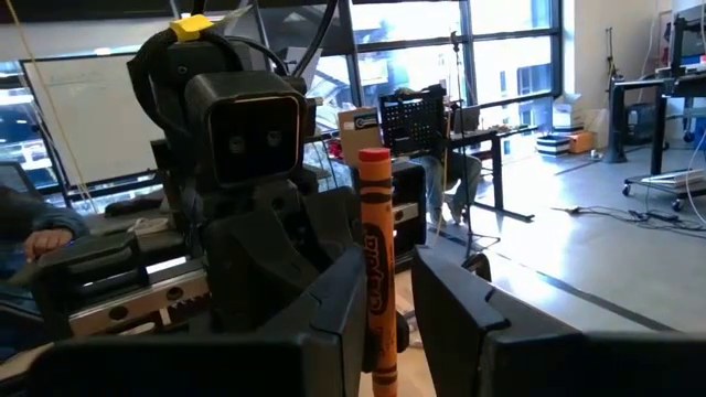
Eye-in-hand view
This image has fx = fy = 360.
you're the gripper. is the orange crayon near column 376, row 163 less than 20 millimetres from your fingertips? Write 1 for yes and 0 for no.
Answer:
0
